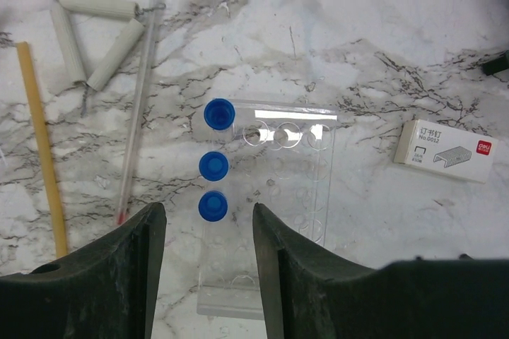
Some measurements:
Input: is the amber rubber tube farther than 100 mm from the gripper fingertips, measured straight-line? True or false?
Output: true
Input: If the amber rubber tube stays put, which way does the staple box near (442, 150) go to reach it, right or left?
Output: left
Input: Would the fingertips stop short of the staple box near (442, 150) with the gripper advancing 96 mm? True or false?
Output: false
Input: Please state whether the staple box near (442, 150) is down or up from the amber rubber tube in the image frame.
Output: down
